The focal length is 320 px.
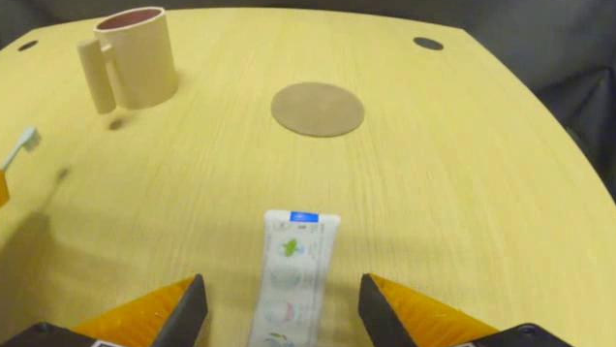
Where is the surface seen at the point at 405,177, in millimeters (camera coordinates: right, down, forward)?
(77, 5, 238)

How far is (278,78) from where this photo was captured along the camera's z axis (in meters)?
0.331

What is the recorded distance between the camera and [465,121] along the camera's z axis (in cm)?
30.1

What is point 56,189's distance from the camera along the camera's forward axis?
0.195m

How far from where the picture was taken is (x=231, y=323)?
0.150 metres

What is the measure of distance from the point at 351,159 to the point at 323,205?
0.056 meters

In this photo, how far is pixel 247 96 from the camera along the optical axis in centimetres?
30.0

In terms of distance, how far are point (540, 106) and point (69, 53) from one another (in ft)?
2.486

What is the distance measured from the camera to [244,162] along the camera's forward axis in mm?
236

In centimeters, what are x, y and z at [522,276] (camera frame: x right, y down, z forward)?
(15.6, 8.8, 17.6)

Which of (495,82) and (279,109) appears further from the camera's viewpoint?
(495,82)

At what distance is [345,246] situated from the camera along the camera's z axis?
0.191 meters

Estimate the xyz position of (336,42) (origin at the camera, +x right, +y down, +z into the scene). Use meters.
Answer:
(0.044, -0.216, 0.417)

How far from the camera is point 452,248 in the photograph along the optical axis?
0.635ft

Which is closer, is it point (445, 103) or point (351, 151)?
point (351, 151)

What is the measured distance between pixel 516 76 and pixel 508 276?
62.7 centimetres

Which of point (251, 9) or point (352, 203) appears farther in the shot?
point (251, 9)

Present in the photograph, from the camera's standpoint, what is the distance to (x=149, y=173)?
220 millimetres

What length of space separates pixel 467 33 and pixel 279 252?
616 millimetres

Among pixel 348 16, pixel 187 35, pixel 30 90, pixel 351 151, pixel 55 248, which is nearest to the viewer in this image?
pixel 55 248

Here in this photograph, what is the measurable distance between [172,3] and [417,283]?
0.665 metres

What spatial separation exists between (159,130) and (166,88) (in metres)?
0.057

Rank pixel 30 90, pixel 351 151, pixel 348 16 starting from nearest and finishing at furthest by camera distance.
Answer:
pixel 351 151
pixel 30 90
pixel 348 16
